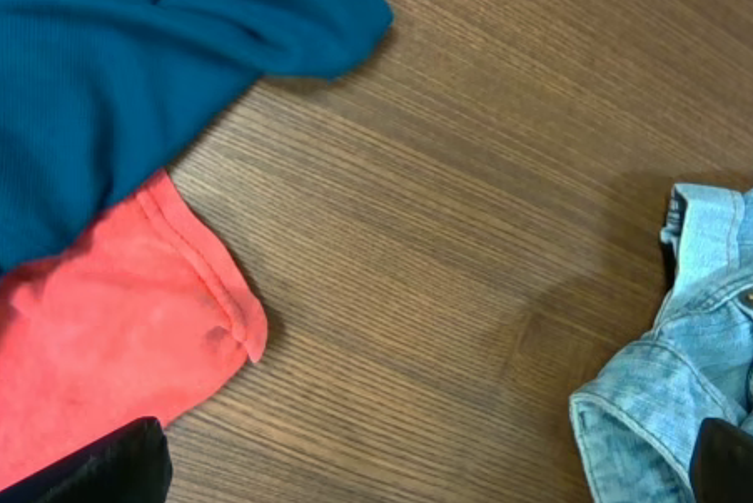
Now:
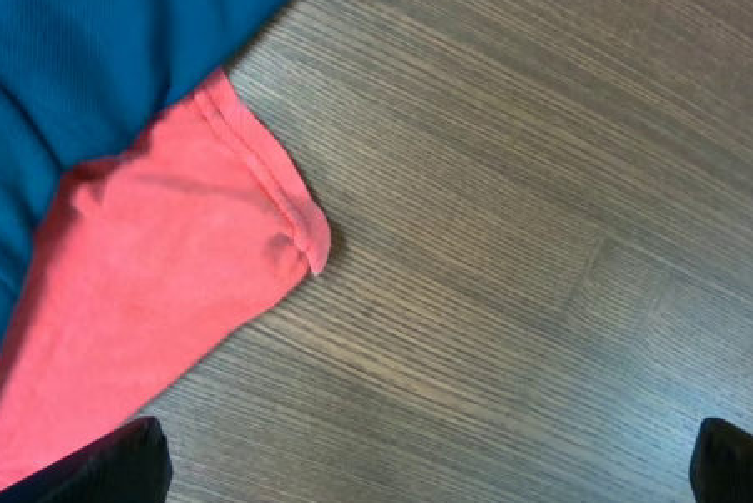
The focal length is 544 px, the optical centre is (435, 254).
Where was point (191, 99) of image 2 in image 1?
[133, 199]
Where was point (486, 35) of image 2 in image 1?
[414, 132]
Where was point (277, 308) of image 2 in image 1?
[218, 395]
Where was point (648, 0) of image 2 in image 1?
[561, 97]
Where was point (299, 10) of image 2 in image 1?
[238, 113]
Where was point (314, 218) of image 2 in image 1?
[251, 308]
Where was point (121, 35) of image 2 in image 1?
[64, 145]
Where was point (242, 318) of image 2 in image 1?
[183, 407]
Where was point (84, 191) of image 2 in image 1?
[23, 291]
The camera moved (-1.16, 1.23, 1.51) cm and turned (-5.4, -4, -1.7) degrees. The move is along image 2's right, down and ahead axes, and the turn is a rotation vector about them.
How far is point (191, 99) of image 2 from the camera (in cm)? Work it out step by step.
In image 1: (133, 199)
Lens distortion: small
Without the rotation = (133, 199) rotated by (5.4, 4, 1.7) degrees = (179, 141)
Parallax in y = 141 - 99 = 42 px
Pixels from centre = 141 - 254 = -113 px
Depth = (focal length * move down - pixels from centre * move ahead) / parallax = (544 * 1.23 - (-113) * 1.51) / 42 = (669.12 - (-170.63)) / 42 = 839.75 / 42 = 20.0 cm
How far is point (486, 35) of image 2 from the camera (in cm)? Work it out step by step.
In image 1: (414, 132)
Lens distortion: small
Without the rotation = (414, 132) rotated by (5.4, 4, 1.7) degrees = (456, 77)
Parallax in y = 77 - 35 = 42 px
Pixels from centre = 77 - 254 = -177 px
Depth = (focal length * move down - pixels from centre * move ahead) / parallax = (544 * 1.23 - (-177) * 1.51) / 42 = (669.12 - (-267.27)) / 42 = 936.39 / 42 = 22.3 cm
